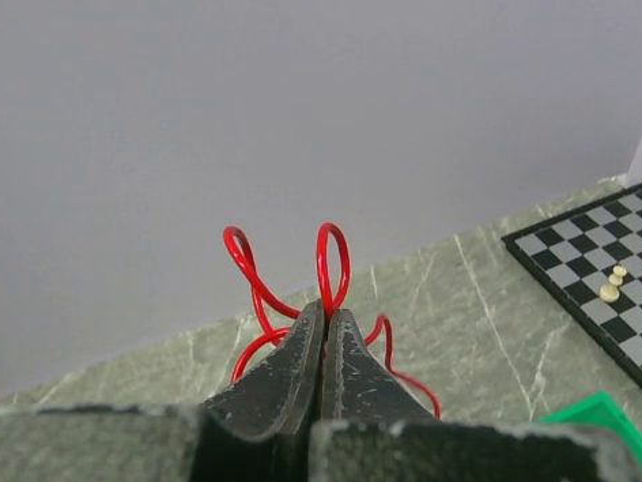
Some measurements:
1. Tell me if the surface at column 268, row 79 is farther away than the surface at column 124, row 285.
nope
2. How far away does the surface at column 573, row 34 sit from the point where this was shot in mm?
680 mm
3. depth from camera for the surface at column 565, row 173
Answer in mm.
861 mm
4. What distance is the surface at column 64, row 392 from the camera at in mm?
699 mm
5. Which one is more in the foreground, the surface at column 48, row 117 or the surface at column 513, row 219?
the surface at column 48, row 117
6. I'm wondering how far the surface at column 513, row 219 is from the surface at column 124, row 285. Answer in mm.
601 mm
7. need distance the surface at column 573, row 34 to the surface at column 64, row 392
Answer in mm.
809 mm
